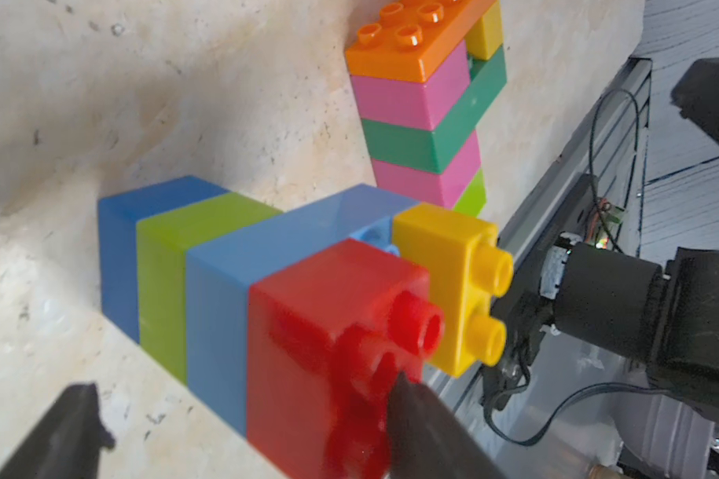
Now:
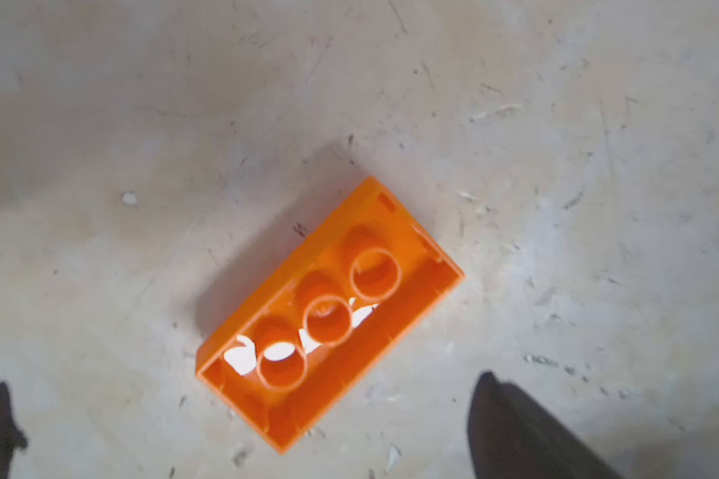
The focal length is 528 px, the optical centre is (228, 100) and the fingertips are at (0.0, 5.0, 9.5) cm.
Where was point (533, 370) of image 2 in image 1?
out of view
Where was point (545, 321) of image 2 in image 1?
out of view
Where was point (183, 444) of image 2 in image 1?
out of view
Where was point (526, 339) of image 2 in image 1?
out of view
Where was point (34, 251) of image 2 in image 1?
out of view
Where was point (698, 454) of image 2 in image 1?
[196, 98]
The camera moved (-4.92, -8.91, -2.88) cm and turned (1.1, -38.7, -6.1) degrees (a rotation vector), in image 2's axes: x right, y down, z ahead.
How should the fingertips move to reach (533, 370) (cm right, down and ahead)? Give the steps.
Same point in image 1: out of view, so can't triangulate
Depth ≈ 14.6 cm
Right of the camera ≈ 8.4 cm
Down from the camera ≈ 7.0 cm
From the fingertips = (right, down, depth) − fingertips = (8.4, 7.0, 14.6) − (0.0, 5.0, 9.5) = (8.4, 2.0, 5.1) cm
Between the fingers? no
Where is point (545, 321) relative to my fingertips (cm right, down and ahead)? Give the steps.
Same point in image 1: out of view, so can't triangulate
Depth ≈ 14.4 cm
Right of the camera ≈ 8.6 cm
Down from the camera ≈ 5.6 cm
From the fingertips = (right, down, depth) − fingertips = (8.6, 5.6, 14.4) − (0.0, 5.0, 9.5) = (8.6, 0.6, 4.9) cm
Between the fingers? no
